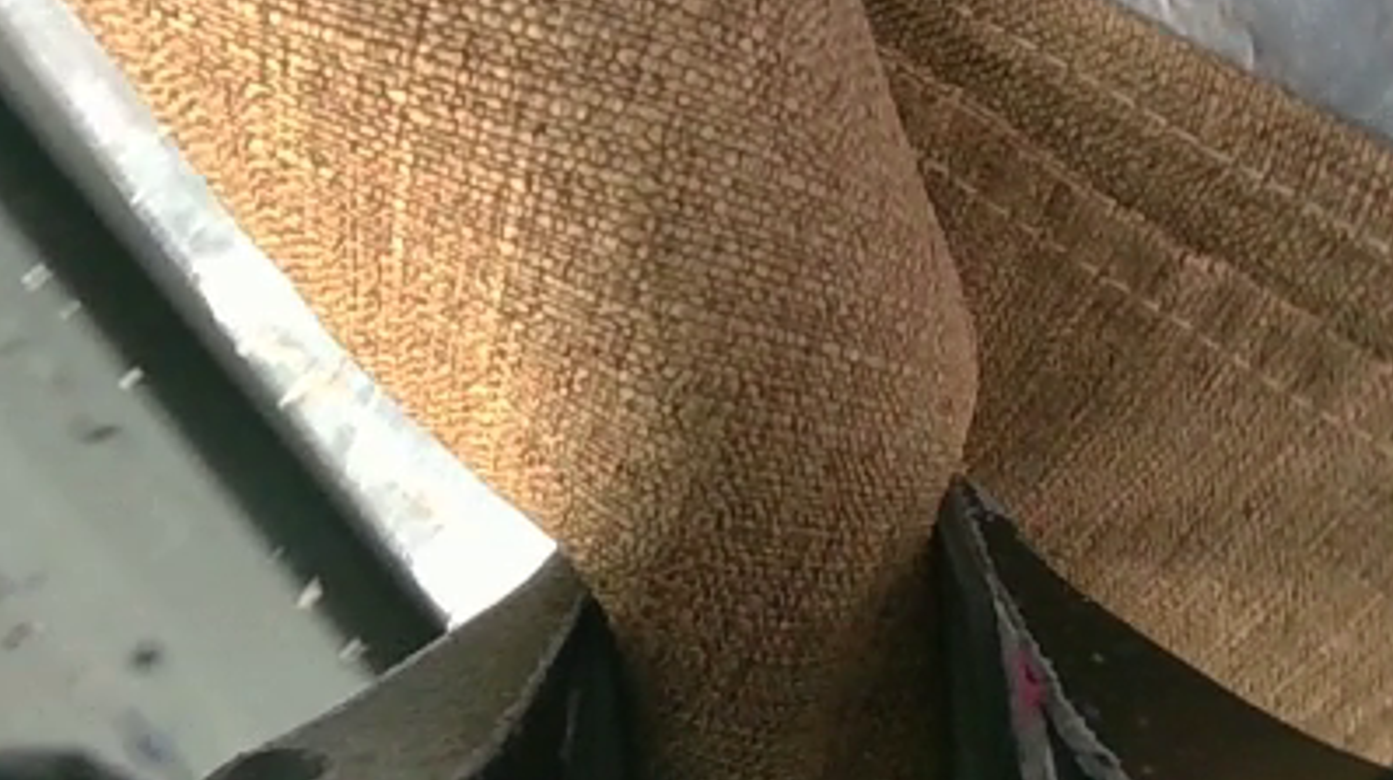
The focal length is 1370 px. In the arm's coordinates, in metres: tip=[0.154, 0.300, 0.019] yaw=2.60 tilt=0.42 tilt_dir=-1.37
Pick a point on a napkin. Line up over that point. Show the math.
Napkin: pixel (771, 774)
Spot straight below the gripper: (798, 509)
Gap right in the image ≈ 0.010 m
Gap up in the image ≈ 0.003 m
Image right, in the arm's axes = (cos(yaw), sin(yaw)) = (cos(2.60), sin(2.60)) = (-0.857, 0.516)
Image up, in the arm's axes = (-sin(yaw), cos(yaw)) = (-0.516, -0.857)
Move = gap right · image right + gap up · image up = 0.010 · (-0.857, 0.516) + 0.003 · (-0.516, -0.857) = (-0.010, 0.003) m
New position = tip + move = (0.154, 0.300) + (-0.010, 0.003) = (0.144, 0.303) m
Length of the move = √((-0.010)² + 0.003²) = 0.010 m
Lined up already (within 0.02 m)? 0.010 < 0.02, so yes
